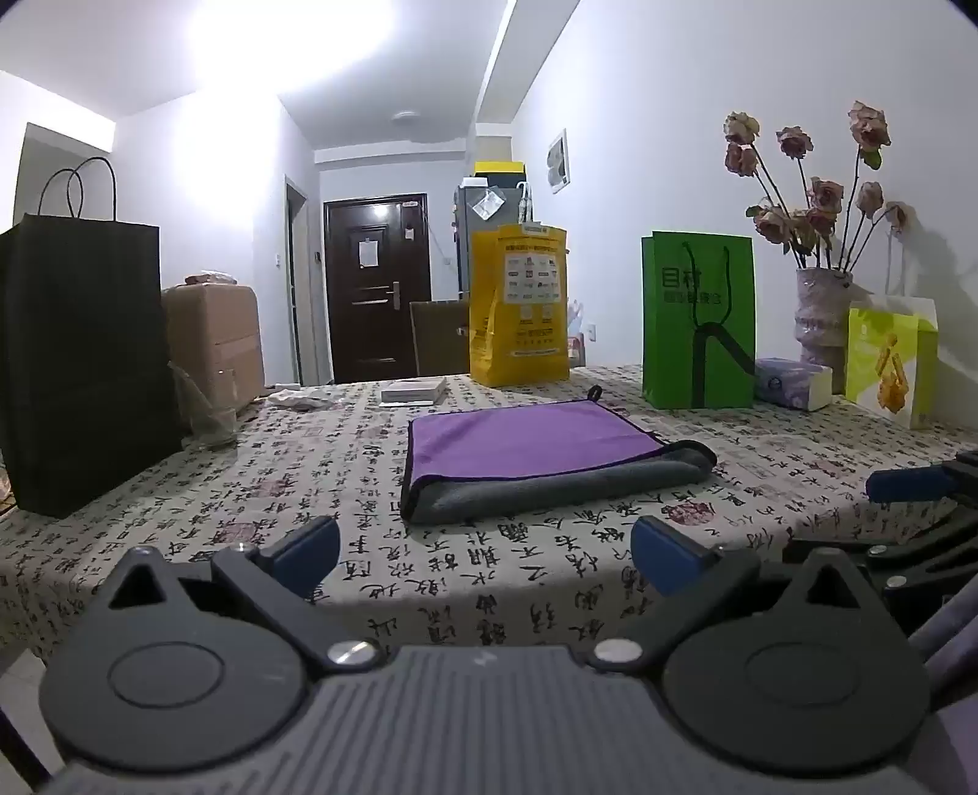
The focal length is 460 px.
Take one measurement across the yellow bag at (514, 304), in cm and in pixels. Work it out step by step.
Actual size ≈ 19.4 cm
Edge pixels: (470, 306), (566, 303)
Apparent size = √((566 - 470)² + (306 - 303)²) = 96 px
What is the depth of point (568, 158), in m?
2.347
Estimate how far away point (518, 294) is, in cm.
83.4
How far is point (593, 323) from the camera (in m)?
2.323
